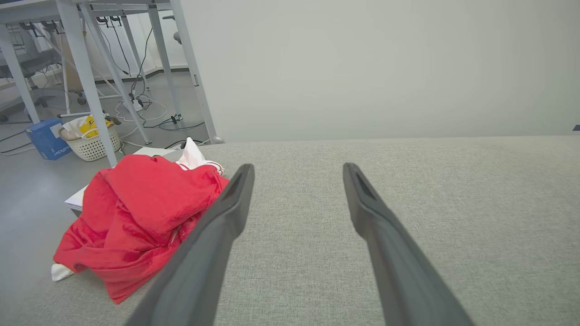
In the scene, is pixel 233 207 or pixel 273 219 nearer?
pixel 233 207

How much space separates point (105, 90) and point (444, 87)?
2.99m

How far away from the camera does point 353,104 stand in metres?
0.65

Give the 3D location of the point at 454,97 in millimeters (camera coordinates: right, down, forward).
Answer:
(466, -165, 605)

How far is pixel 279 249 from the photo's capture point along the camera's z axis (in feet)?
0.84

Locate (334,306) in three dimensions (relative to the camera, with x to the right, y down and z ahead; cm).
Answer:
(4.3, 14.3, 20.4)

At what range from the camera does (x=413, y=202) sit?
295 millimetres

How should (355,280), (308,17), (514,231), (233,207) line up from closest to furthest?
1. (233,207)
2. (355,280)
3. (514,231)
4. (308,17)

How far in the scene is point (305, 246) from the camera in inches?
10.03

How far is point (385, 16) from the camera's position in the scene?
0.52 meters

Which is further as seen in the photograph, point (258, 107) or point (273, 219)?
point (258, 107)

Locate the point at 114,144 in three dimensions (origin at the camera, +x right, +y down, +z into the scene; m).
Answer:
(-0.987, -0.062, 1.226)

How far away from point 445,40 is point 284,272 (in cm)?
64.1

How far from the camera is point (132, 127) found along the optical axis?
1.49 meters

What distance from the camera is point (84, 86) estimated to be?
0.84 metres

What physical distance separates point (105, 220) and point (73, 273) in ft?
0.24

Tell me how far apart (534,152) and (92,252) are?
2.190 ft

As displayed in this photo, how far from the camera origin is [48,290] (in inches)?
9.43

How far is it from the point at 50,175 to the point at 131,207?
139.7cm

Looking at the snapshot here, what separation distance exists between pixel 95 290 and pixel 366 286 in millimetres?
294

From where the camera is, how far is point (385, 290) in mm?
62

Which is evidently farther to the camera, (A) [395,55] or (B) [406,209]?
(A) [395,55]

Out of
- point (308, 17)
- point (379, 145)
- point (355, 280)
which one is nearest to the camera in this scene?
point (355, 280)
